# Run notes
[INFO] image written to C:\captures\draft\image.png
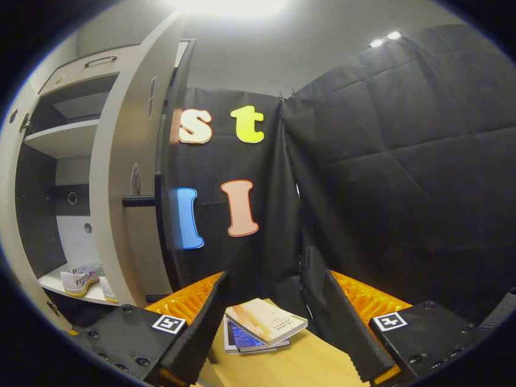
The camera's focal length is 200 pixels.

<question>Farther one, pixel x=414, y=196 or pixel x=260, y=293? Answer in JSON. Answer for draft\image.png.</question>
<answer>{"result": "pixel x=260, y=293"}</answer>
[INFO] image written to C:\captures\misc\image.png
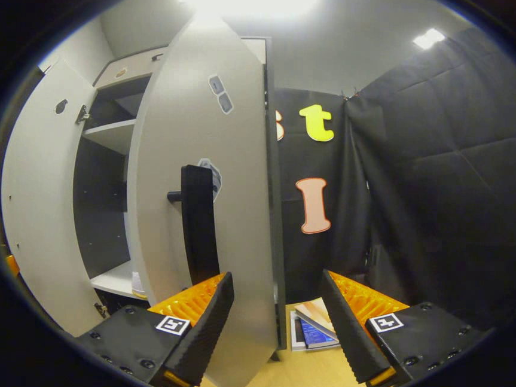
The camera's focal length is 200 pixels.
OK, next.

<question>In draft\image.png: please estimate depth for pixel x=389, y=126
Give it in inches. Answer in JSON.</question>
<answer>{"result_in": 18.8}</answer>
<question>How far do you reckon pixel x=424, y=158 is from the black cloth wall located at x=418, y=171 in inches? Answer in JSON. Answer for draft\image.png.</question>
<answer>{"result_in": 2.0}</answer>
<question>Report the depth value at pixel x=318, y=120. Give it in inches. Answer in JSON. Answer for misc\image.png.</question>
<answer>{"result_in": 41.6}</answer>
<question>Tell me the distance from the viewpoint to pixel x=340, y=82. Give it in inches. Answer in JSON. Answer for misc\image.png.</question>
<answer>{"result_in": 44.1}</answer>
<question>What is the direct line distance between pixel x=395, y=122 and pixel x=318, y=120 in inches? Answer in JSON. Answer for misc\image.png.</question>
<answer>{"result_in": 19.5}</answer>
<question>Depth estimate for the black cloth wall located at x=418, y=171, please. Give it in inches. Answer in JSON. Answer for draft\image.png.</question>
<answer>{"result_in": 15.7}</answer>
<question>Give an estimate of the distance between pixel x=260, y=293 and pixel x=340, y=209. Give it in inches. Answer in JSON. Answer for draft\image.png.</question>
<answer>{"result_in": 27.4}</answer>
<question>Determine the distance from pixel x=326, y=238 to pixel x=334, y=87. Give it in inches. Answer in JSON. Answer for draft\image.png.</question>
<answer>{"result_in": 32.3}</answer>
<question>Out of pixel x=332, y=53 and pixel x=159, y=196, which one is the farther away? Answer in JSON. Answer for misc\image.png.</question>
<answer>{"result": "pixel x=332, y=53"}</answer>
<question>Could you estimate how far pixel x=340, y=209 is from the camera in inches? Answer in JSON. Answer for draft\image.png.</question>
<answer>{"result_in": 29.5}</answer>
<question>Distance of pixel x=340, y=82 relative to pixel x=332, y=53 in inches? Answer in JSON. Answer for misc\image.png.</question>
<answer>{"result_in": 11.4}</answer>
